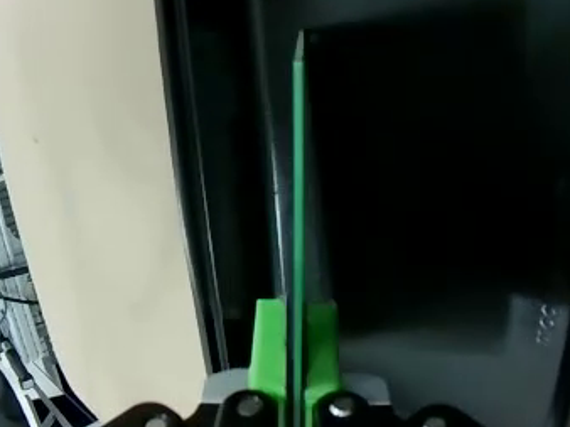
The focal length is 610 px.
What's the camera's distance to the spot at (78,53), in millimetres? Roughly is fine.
Approx. 297 mm.

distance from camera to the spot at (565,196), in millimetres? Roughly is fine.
Approx. 129 mm.

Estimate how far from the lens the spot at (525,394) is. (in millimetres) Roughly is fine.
Approx. 157 mm.

